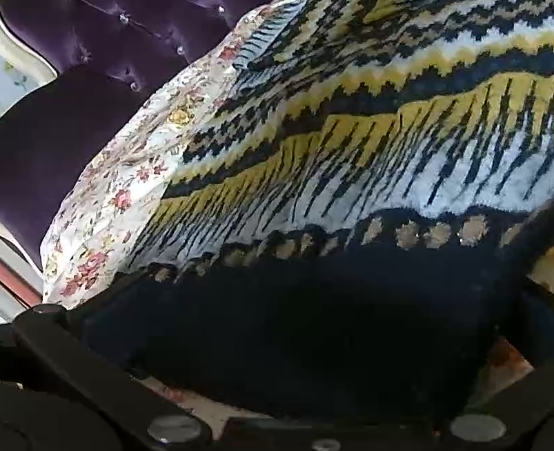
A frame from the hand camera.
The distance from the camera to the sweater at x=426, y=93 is 241 mm.
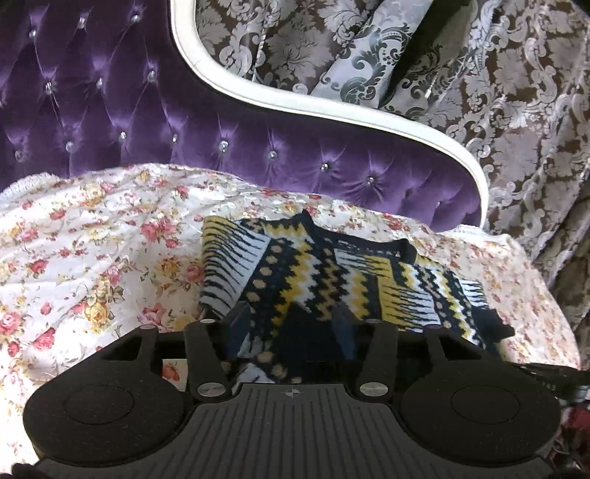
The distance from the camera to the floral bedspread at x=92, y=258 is 224 mm.
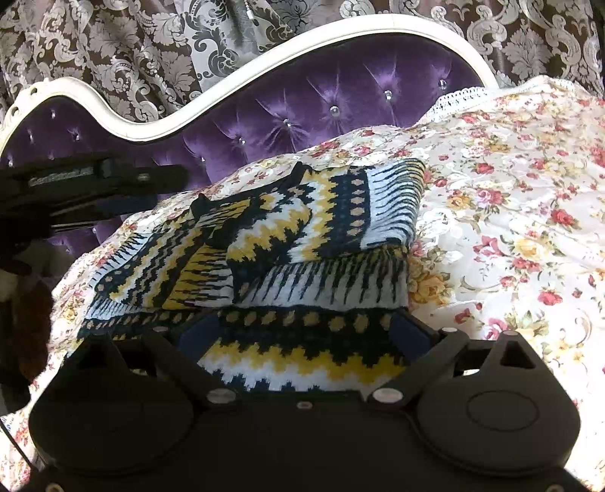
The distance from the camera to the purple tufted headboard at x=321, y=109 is 419 mm.
